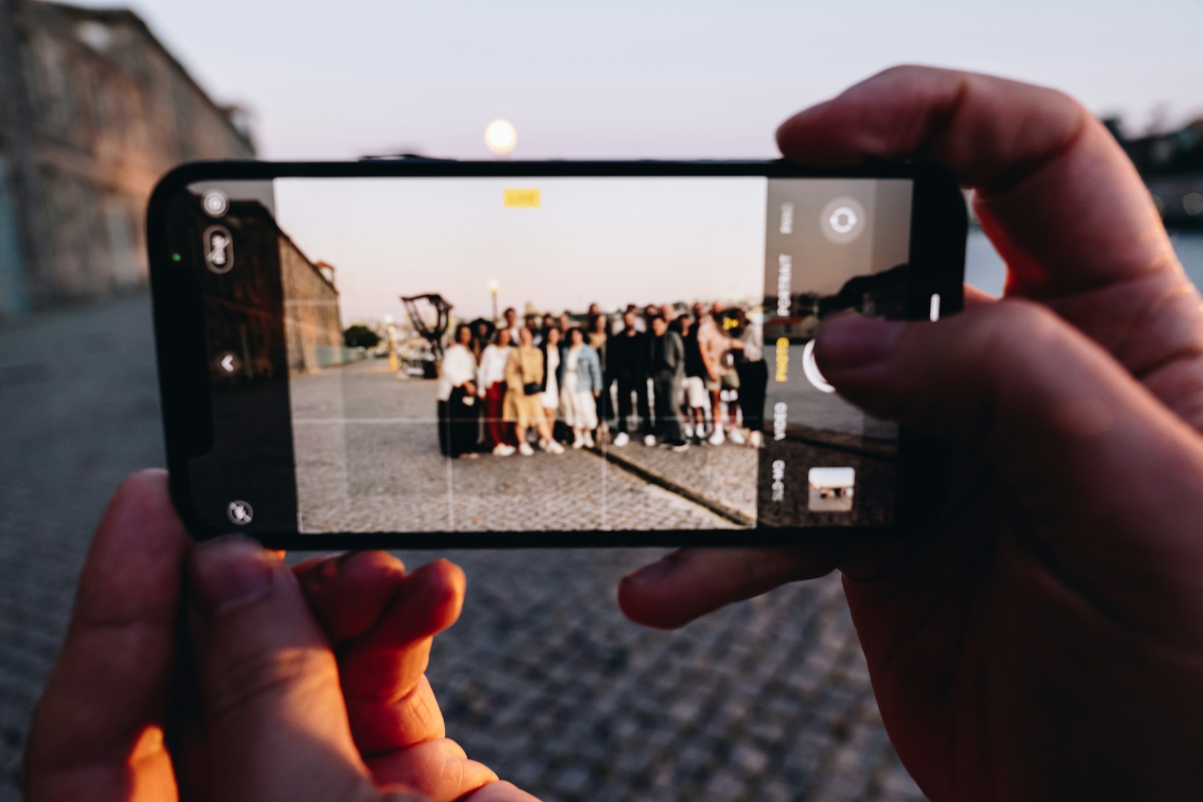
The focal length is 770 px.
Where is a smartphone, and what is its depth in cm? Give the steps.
Location: (538, 350)
Opposite edges: (159, 350), (959, 308)
Size in pixels = sqrt((959 - 159)^2 + (350 - 308)^2) = 801 px
Physical size ≈ 14.6 cm
Distance from the camera = focal length * physical size / size in pixels = 770 * 14.6 / 801 = 14.0 cm
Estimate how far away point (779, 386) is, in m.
0.140
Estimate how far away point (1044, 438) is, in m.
0.097
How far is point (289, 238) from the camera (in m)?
0.138
